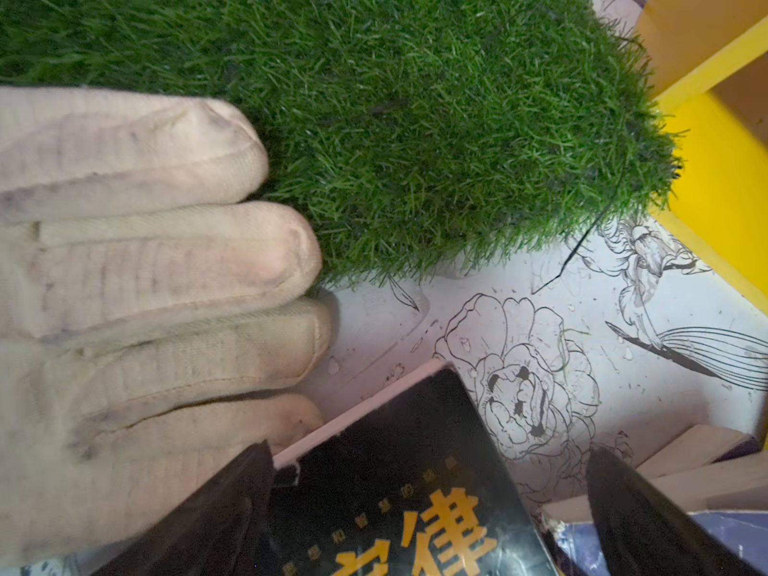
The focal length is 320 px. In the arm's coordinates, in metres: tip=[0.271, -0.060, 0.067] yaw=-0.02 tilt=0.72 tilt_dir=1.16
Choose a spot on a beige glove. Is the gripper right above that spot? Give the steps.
Beige glove: at (139, 281)
Going straight down, the gripper lands at: (409, 450)
Gap right in the image ≈ -0.086 m
Gap up in the image ≈ 0.052 m
Image right, in the arm's axes = (cos(yaw), sin(yaw)) = (cos(-0.02), sin(-0.02)) = (1.000, -0.020)
Image up, in the arm's axes = (-sin(yaw), cos(yaw)) = (0.020, 1.000)
Move = gap right · image right + gap up · image up = -0.086 · (1.000, -0.020) + 0.052 · (0.020, 1.000) = (-0.085, 0.054) m
Goal = tip + move = (0.271, -0.060) + (-0.085, 0.054) = (0.186, -0.006) m
Length of the move = √((-0.085)² + 0.054²) = 0.101 m
Lined up (within 0.02 m)? 0.101 ≥ 0.02, so no
